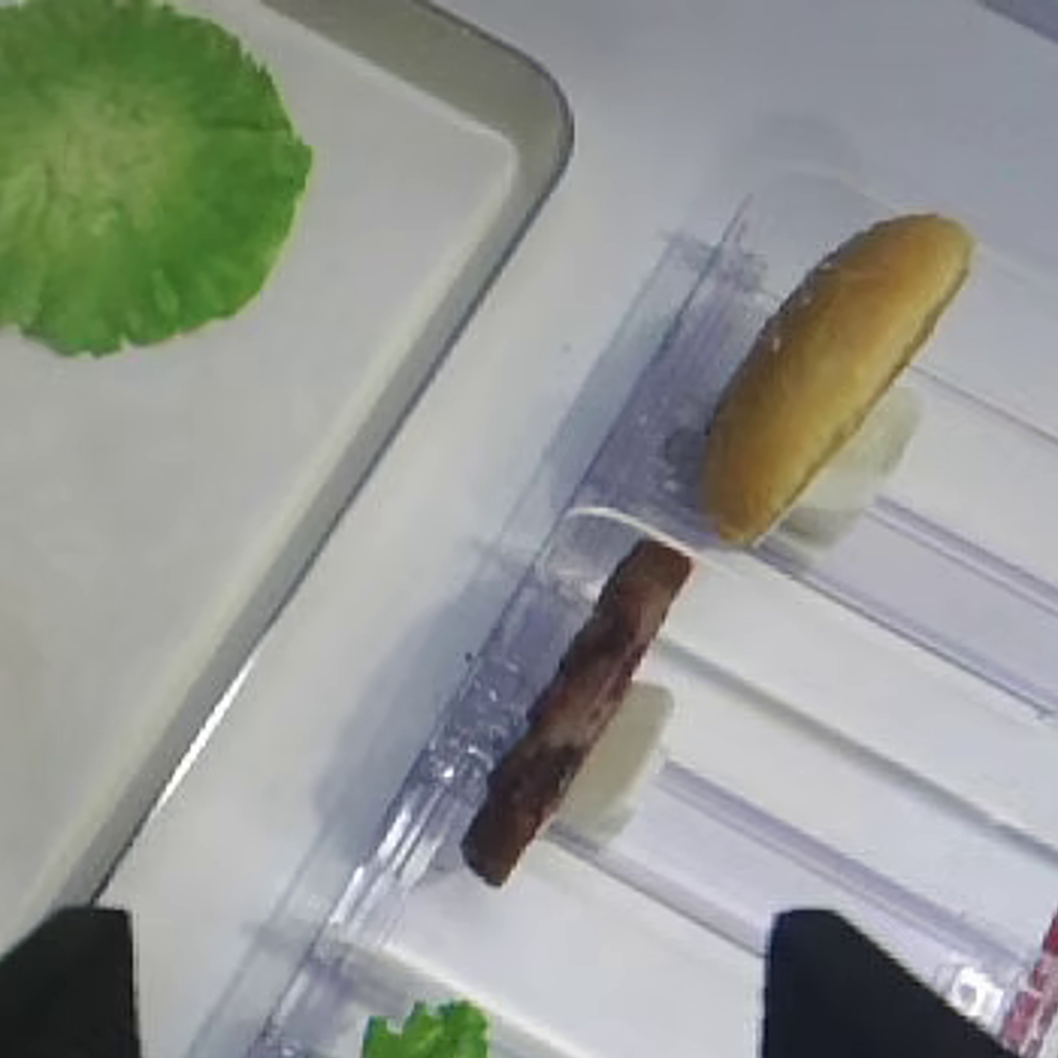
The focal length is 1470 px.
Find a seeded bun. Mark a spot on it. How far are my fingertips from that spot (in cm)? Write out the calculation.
Where the fingertips would meet: pixel (456, 982), depth ≈ 12.2 cm
Seeded bun: pixel (838, 340), depth ≈ 32.9 cm
Forward = object depth - fingertip depth = 32.9 - 12.2 = 20.7 cm
Right of the fingertips ≈ 8.4 cm
Down from the fingertips ≈ -10.1 cm
Straight-line distance = √(forward² + right² + down²) = √(20.7² + 8.4² + (-10.1)²) = 24.5 cm
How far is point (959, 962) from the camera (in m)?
0.392
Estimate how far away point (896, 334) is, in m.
0.326
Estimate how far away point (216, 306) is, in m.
0.421
